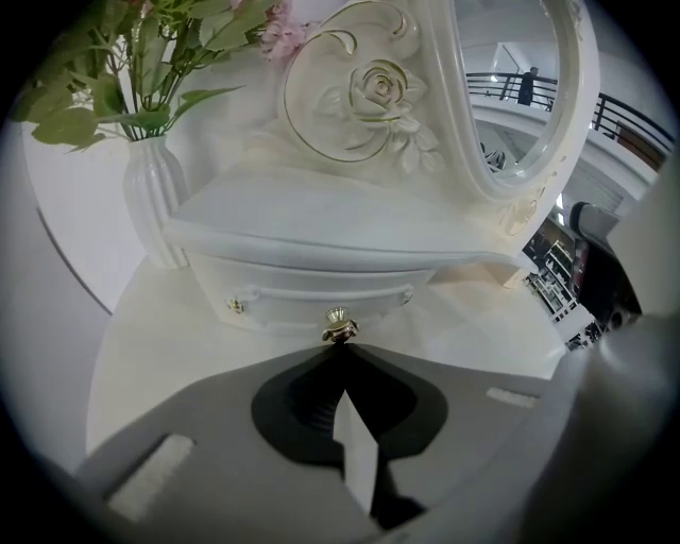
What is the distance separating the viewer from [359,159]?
0.494 ft

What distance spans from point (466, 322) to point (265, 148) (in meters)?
0.32

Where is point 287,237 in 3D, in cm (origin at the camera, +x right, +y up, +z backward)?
(-2.3, 1.4, -6.5)

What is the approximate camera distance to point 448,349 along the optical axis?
0.479 ft

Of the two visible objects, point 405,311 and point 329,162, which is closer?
point 329,162

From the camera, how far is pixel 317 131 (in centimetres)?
12.0

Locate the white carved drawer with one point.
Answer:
(303, 299)

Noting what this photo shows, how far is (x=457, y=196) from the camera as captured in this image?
8.44 inches

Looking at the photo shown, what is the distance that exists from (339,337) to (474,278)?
0.32m

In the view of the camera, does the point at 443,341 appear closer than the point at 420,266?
No

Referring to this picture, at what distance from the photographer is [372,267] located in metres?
0.08

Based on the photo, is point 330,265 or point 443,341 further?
point 443,341

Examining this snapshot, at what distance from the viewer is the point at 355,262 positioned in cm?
7.4

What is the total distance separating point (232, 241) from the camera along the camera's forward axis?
0.06 m

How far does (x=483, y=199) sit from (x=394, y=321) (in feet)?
0.90

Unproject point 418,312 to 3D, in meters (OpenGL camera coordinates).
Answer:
(0.087, -0.049, -0.172)

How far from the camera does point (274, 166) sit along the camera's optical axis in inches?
5.40

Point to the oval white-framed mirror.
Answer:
[517, 97]

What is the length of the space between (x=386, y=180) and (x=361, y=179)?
1.28 inches
